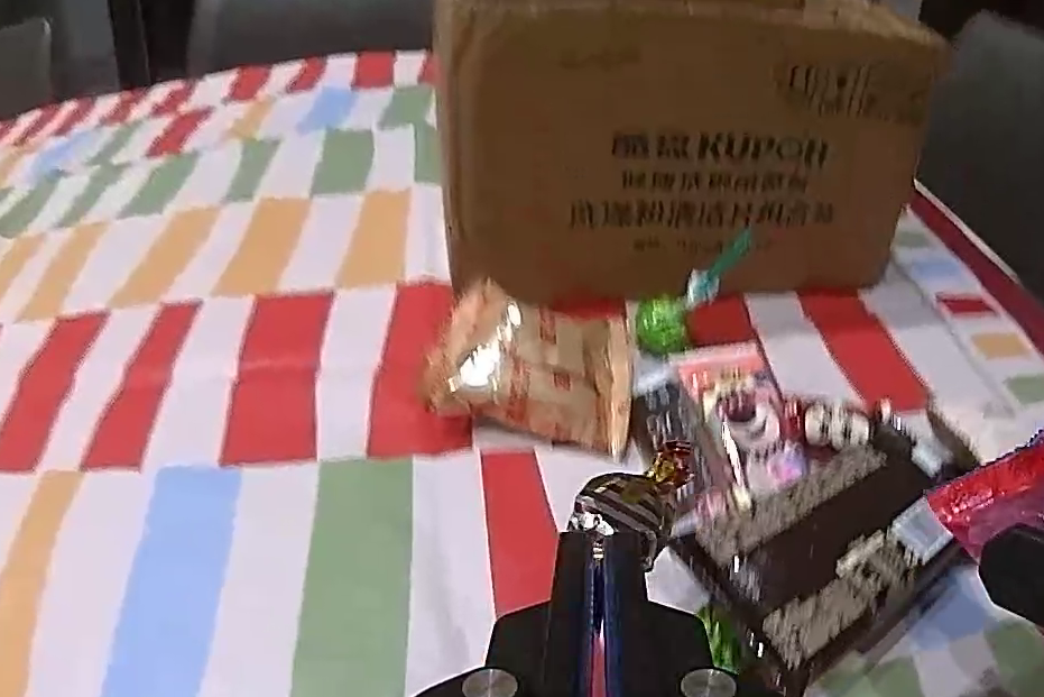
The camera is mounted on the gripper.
Someone facing the camera is told to glance toward the dark box located at (818, 544). With 12 o'clock straight ahead, should they glance nearer 3 o'clock or 9 o'clock?
9 o'clock
If this photo were cut into a left photo and a right photo, which one, left or right, would the dark box located at (818, 544) mostly be missing from?
left
